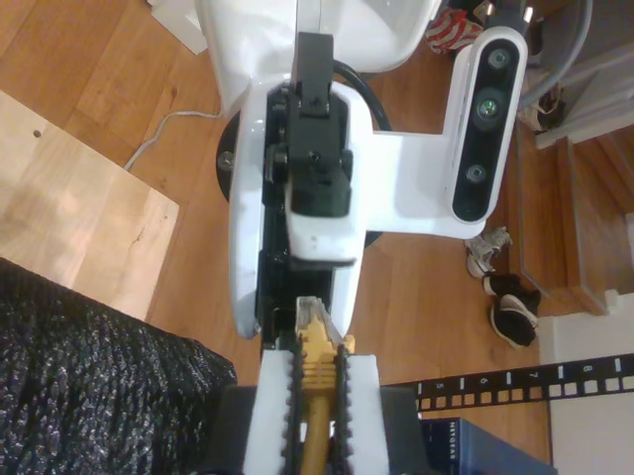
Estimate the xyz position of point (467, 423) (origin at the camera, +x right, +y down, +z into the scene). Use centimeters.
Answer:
(12.6, 16.6, 53.5)

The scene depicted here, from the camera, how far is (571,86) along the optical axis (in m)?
3.872

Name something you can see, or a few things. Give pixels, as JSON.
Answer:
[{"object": "cable", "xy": [318, 371]}]

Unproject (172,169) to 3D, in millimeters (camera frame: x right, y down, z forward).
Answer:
(-429, -186, 1710)

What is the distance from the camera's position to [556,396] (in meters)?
0.483

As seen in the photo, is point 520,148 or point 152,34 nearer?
point 152,34

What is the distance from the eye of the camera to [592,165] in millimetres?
3708

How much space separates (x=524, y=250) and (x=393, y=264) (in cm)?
90.3

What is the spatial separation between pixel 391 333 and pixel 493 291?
0.895 meters

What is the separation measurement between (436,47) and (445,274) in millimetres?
1233

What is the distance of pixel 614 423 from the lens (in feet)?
9.802

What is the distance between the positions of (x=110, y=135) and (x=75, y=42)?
0.811 ft

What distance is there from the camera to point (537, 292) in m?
3.052

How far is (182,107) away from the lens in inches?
69.84

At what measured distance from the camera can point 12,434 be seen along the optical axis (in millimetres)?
455

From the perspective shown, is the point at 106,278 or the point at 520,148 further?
the point at 520,148

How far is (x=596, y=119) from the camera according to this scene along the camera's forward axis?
3590 mm

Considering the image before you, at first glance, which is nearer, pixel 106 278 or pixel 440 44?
pixel 106 278
